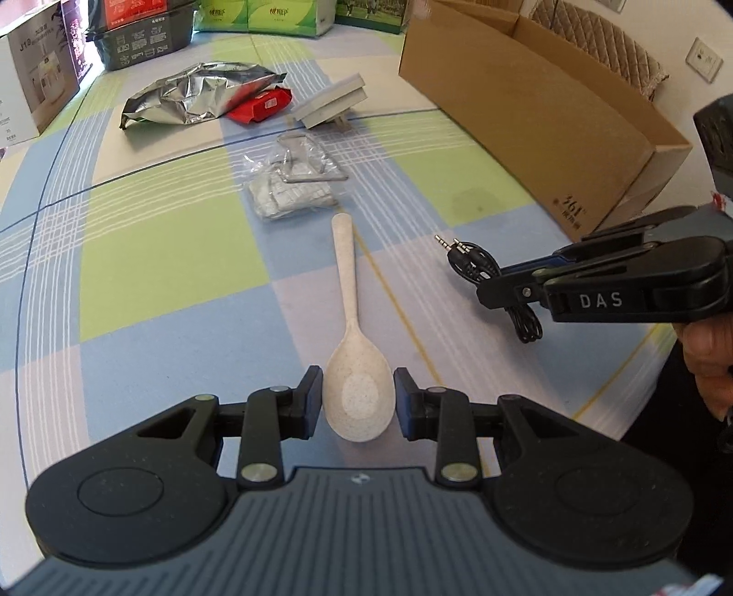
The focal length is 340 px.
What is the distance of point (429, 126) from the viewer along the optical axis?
1.127 ft

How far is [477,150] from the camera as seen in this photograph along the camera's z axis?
33.2 centimetres

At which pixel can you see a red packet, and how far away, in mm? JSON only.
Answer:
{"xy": [260, 104], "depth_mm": 291}

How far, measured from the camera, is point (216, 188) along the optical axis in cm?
25.8

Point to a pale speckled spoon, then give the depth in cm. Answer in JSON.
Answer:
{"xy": [355, 361], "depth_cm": 15.9}

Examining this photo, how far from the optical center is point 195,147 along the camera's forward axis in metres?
0.282

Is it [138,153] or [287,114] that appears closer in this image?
[138,153]

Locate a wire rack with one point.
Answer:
[295,181]

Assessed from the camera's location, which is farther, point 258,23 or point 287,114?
point 258,23

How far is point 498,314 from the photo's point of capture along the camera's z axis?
0.227 m

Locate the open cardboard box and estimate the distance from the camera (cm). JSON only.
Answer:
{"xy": [541, 114], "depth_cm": 24.8}

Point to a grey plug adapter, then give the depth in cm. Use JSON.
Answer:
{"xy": [331, 102], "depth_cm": 27.5}

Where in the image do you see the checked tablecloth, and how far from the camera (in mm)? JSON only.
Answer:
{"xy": [174, 256], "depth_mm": 220}

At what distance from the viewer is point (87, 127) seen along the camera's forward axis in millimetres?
292

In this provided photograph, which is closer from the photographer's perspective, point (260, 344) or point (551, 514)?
point (551, 514)

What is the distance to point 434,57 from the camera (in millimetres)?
330

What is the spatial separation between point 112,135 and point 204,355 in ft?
0.998

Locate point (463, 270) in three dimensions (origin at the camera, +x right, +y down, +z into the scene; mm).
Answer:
(66, -14, 211)

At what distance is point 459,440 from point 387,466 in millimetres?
115

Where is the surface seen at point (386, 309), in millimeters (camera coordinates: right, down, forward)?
(17, 11, 219)

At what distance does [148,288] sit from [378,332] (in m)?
0.159

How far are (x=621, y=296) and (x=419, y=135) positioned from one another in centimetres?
28.5

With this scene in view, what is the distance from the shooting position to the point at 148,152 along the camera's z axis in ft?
0.900
